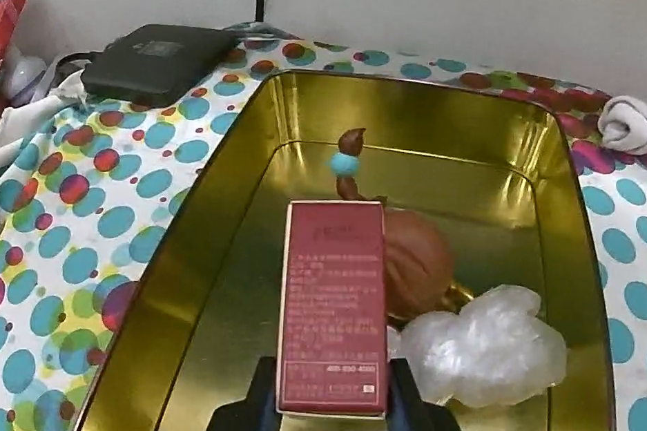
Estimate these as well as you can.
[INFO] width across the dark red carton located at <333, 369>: 2.6 cm
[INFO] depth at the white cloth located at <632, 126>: 21.8 cm
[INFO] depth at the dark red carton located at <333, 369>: 9.9 cm
